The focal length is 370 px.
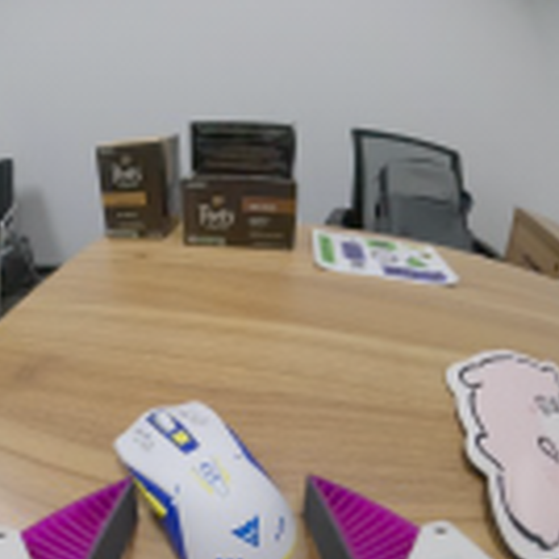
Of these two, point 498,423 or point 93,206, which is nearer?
point 498,423

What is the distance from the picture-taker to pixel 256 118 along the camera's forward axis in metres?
1.560

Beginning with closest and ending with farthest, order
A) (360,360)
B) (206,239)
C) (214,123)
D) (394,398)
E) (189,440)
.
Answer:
(189,440)
(394,398)
(360,360)
(214,123)
(206,239)

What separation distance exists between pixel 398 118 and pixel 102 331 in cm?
159.9

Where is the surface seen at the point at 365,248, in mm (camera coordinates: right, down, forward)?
(127, -49, 528)

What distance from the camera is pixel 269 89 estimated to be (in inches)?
58.86

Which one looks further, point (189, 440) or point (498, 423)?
point (498, 423)

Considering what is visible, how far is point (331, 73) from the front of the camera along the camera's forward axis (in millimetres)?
1432

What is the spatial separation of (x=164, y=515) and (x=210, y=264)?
0.327 metres

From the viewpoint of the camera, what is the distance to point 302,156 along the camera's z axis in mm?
1619

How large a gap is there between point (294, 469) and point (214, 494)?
68 millimetres

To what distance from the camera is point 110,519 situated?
97 mm

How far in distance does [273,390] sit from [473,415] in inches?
6.40

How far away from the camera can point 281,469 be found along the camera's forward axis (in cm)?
19.9

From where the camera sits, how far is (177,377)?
0.262 meters

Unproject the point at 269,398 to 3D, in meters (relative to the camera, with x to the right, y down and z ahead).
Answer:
(-0.006, 0.084, 0.252)

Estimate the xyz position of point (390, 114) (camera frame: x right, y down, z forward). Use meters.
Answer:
(0.527, -0.761, 1.488)

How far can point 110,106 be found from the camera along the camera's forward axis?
1548 millimetres

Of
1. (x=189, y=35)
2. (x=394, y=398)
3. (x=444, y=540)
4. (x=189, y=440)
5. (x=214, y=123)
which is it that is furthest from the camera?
(x=189, y=35)

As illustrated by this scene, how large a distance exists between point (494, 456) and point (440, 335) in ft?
0.510

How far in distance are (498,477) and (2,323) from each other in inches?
18.67

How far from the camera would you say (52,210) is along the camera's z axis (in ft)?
5.932

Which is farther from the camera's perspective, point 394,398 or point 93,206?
point 93,206
